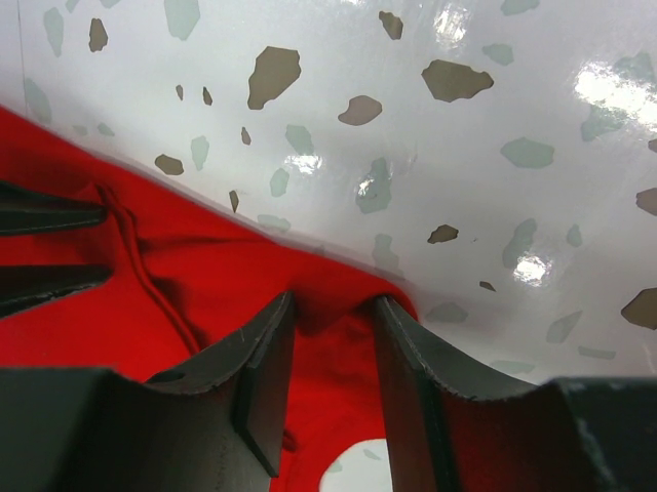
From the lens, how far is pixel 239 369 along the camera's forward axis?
7.9cm

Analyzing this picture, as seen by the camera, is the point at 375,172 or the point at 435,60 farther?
the point at 375,172

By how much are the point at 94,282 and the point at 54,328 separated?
0.094m

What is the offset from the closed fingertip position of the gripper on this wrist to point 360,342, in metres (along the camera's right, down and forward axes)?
(0.011, 0.018, 0.012)

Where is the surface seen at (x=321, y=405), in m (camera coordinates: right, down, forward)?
(-0.007, 0.069, 0.182)

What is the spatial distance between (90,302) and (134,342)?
30 mm

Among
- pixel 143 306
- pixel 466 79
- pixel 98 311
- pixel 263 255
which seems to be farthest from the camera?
pixel 98 311

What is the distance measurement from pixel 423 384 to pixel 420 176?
78 mm

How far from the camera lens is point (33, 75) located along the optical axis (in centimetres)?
16.9

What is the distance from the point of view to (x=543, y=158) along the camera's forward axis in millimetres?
114

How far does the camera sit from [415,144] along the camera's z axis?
126 mm

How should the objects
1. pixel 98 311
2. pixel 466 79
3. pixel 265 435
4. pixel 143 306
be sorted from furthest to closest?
1. pixel 98 311
2. pixel 143 306
3. pixel 466 79
4. pixel 265 435

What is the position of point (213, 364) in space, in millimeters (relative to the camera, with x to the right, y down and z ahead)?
(-25, 23, 81)

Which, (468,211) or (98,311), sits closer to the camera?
(468,211)

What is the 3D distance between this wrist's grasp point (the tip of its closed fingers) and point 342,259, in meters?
0.016

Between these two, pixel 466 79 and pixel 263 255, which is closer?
pixel 466 79

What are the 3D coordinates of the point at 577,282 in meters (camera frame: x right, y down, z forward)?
(0.076, 0.009, 0.126)

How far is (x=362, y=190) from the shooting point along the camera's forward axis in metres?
0.138

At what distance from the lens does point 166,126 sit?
15.6 cm

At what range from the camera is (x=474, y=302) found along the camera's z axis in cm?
14.1

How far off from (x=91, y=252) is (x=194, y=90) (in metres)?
0.093

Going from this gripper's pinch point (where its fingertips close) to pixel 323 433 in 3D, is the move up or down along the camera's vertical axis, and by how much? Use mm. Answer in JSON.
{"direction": "down", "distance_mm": 69}

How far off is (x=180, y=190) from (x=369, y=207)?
0.266ft

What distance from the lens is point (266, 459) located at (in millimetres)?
91

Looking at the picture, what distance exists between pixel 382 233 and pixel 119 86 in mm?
117

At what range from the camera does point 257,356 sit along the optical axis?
0.286ft

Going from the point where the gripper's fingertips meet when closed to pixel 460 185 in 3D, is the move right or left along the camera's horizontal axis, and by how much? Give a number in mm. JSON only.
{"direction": "right", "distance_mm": 40}
